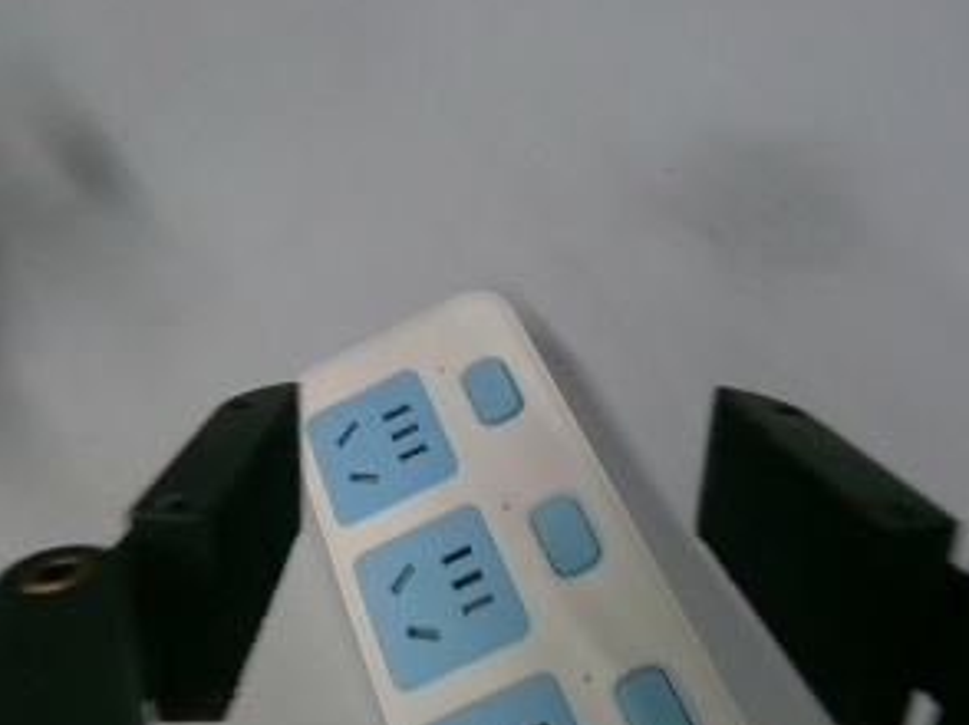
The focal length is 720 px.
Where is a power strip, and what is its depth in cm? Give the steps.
Pixel: (542, 667)
Edge pixels: (368, 665), (627, 521)
Size in the image = √((627 − 368)² + (665 − 521)²) = 296 px
True size ≈ 6.9 cm
Distance from the camera = focal length × true size / size in the image = 720 × 6.9 / 296 = 16.8 cm
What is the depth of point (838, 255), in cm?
20.9
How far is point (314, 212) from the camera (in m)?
0.27
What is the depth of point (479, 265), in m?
0.24
